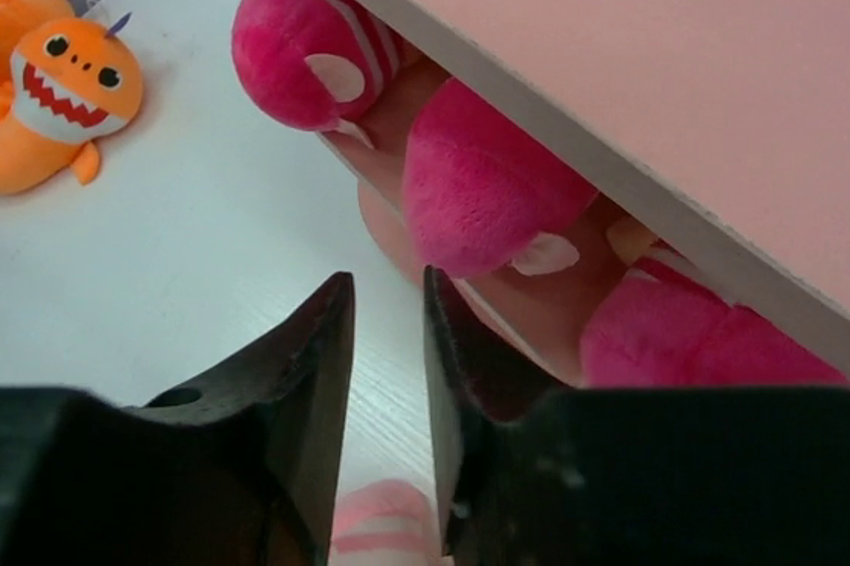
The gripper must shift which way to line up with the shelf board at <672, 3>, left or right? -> Right
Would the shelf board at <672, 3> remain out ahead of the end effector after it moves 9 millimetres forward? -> Yes
